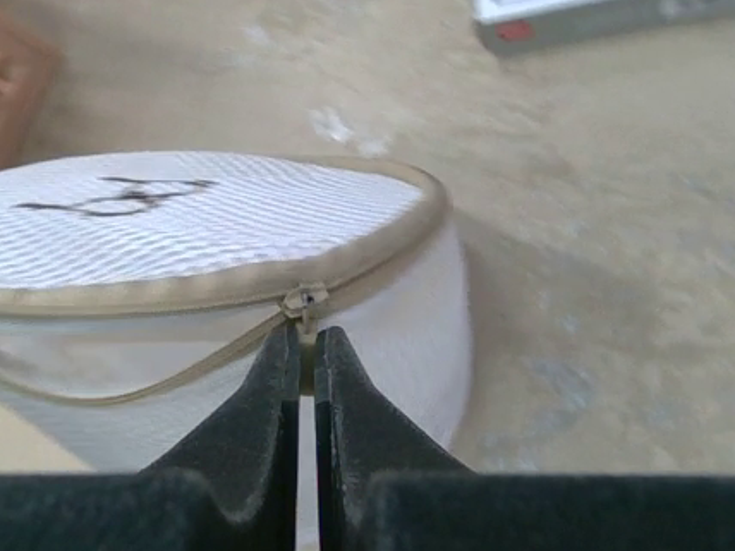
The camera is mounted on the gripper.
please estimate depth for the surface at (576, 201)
About 31.7cm.
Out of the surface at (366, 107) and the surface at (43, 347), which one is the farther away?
That would be the surface at (366, 107).
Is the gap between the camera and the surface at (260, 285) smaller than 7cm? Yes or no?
No.
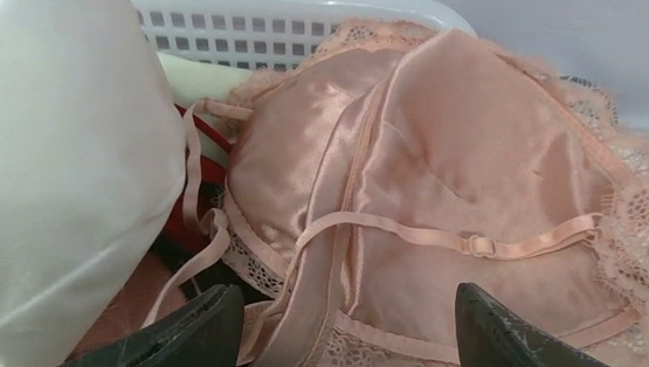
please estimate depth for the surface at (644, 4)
About 27.2cm.
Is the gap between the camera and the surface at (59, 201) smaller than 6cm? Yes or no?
No.
